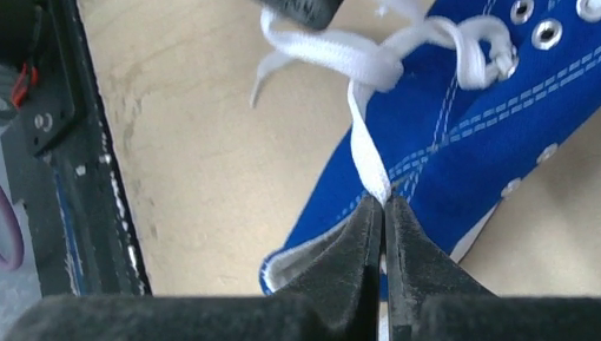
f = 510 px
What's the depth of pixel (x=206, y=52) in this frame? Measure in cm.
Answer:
Maybe 32.9cm.
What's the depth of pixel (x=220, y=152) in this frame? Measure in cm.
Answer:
Roughly 31.7cm from the viewpoint.
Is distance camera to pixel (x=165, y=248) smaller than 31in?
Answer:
Yep
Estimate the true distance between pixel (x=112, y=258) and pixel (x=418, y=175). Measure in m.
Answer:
I'd say 0.276m.
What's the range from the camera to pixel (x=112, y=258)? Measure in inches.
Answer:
I'd estimate 14.9in.
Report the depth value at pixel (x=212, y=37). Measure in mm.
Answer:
The depth is 326mm.
